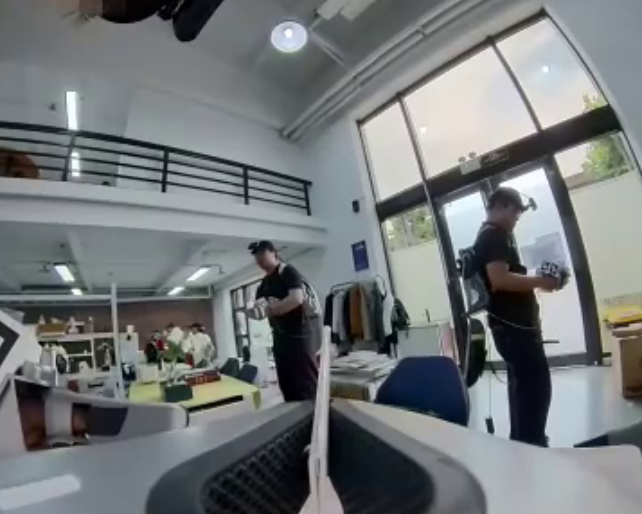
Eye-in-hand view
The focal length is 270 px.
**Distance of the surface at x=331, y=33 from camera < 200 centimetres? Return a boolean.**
False

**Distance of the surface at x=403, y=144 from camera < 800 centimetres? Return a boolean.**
True

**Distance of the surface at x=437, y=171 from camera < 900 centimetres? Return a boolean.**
True

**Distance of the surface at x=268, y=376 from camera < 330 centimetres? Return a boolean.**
False

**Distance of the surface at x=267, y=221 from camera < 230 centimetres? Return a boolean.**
False

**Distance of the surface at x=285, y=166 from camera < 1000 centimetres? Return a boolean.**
True

